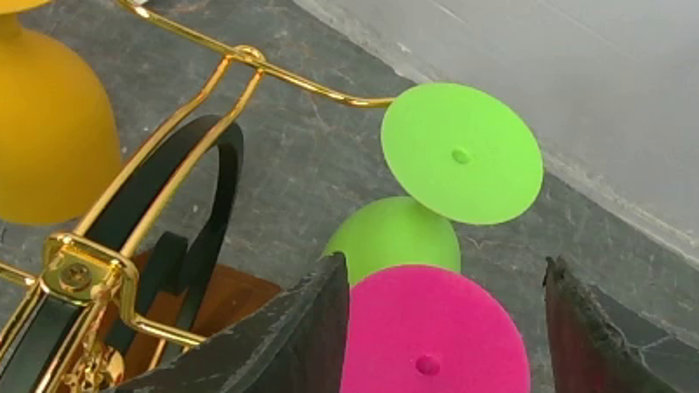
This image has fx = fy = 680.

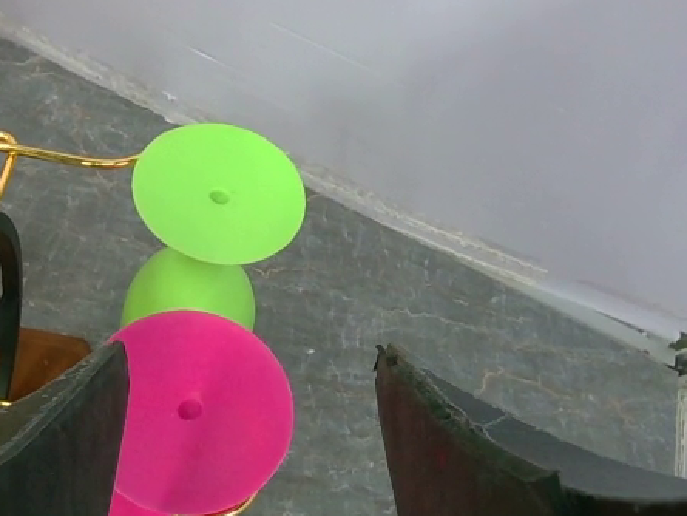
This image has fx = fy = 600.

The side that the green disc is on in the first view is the right.
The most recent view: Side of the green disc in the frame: left.
